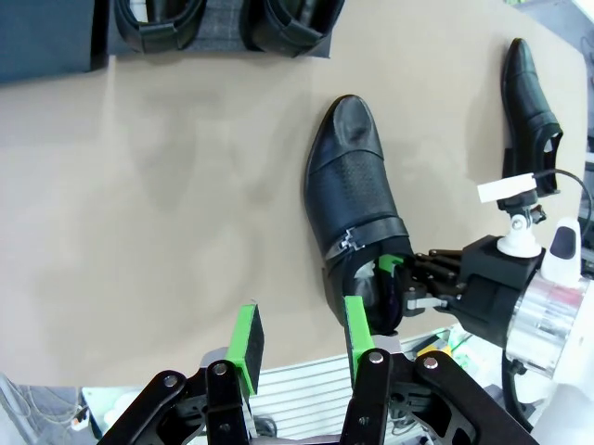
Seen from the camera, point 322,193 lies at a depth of 369 mm.
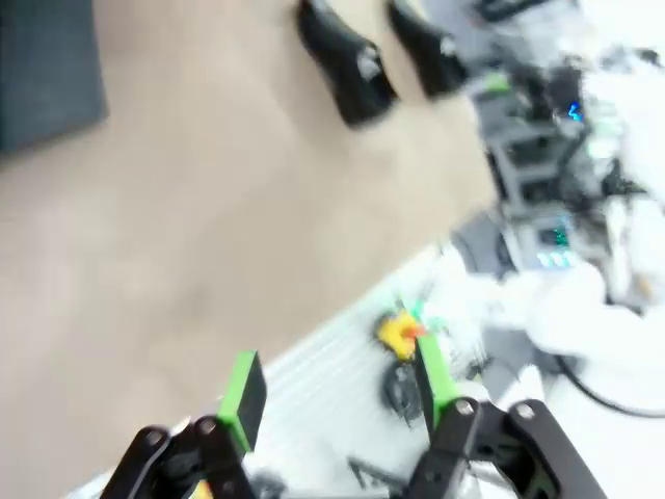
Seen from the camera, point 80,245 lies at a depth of 380 mm.
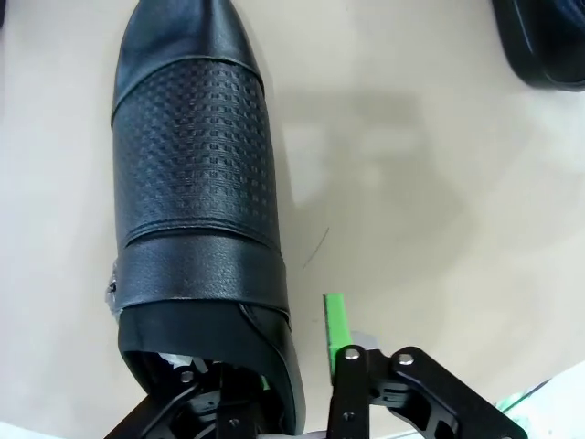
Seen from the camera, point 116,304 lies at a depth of 108 mm.
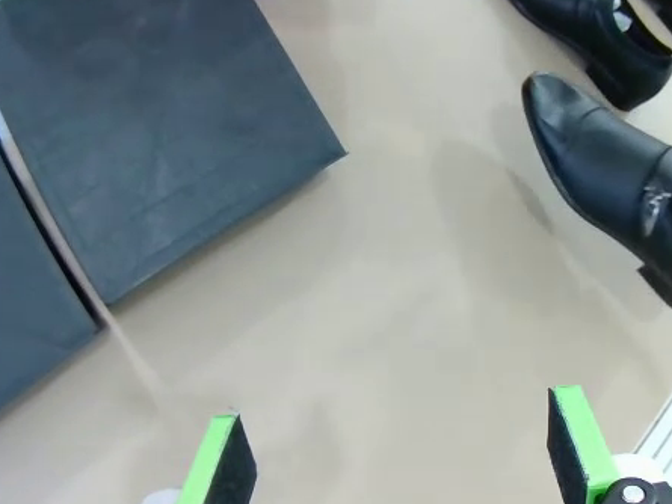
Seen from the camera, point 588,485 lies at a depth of 92 mm.
